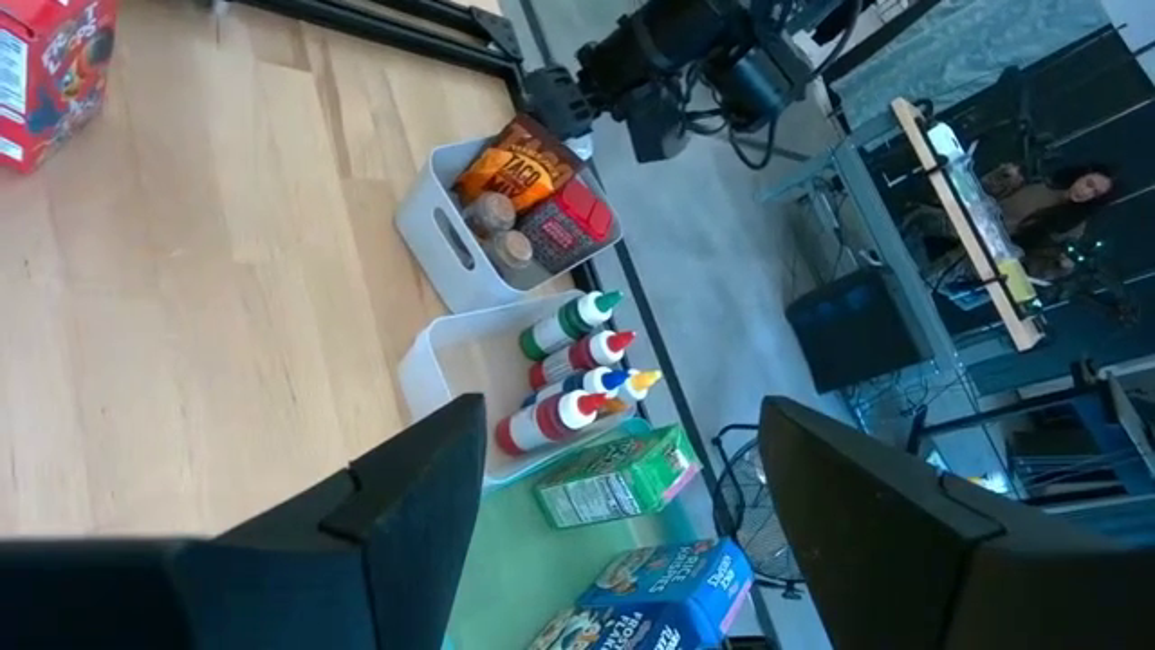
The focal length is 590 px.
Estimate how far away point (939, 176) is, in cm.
254.5
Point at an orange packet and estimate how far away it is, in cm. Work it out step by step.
Location: (527, 163)
Endpoints: (488, 147), (540, 200)
Size in pixels = √((540 - 488)² + (200 - 147)²) = 74 px
Real size ≈ 6.7 cm
Depth = focal length × real size / size in pixels = 590 × 6.7 / 74 = 53.4 cm
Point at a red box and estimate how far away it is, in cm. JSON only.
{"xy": [58, 33], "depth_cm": 28.7}
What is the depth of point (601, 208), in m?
0.59
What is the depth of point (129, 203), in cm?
38.1
